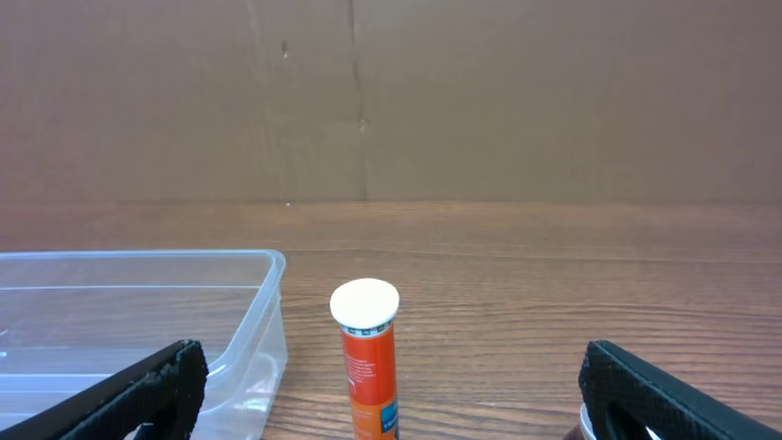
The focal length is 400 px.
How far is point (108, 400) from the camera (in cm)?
6.6
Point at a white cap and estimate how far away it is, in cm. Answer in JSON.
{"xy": [364, 300], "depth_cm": 19.8}
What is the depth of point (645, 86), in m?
0.52
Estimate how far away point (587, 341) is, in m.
0.35
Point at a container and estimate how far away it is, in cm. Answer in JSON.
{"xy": [99, 306], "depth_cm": 36.3}
